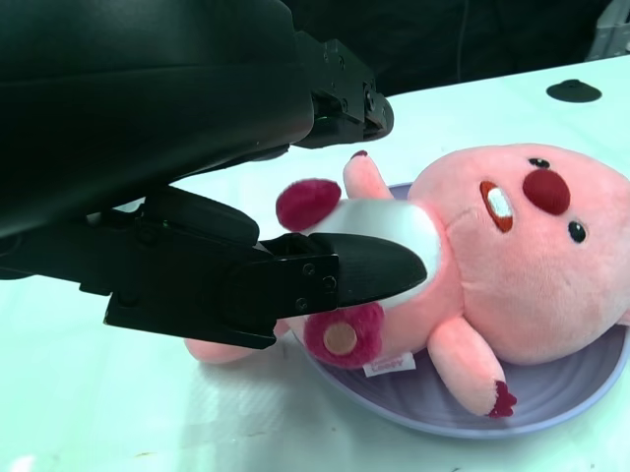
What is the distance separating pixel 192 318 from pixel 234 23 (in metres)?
0.06

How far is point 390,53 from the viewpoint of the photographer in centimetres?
80.0

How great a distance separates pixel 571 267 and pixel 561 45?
2.828ft

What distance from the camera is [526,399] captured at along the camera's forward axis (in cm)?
20.1

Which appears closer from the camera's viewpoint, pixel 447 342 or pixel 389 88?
pixel 447 342

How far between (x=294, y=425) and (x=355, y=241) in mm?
147

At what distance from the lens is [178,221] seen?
0.09 m

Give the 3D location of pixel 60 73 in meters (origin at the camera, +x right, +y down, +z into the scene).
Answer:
(-0.036, -0.023, 0.054)

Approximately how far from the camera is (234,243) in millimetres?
99

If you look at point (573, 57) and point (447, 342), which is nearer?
point (447, 342)

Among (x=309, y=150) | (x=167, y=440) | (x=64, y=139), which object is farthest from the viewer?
(x=309, y=150)

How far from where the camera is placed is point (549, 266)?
0.16 meters

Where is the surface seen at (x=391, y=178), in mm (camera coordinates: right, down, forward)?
(72, -58, 395)

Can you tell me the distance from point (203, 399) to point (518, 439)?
17.8 centimetres

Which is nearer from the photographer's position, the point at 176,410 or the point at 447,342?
the point at 447,342

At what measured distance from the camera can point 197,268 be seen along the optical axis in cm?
9.2

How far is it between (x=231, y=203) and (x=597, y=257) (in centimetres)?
30.7

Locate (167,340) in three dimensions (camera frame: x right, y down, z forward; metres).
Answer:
(-0.106, 0.073, 0.270)

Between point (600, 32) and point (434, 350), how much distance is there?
945 millimetres

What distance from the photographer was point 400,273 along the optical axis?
12.5 cm

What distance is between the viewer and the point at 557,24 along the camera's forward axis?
2.536ft

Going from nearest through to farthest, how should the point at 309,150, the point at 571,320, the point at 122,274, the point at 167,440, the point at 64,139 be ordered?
the point at 64,139 < the point at 122,274 < the point at 571,320 < the point at 167,440 < the point at 309,150

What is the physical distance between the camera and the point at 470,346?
156 mm
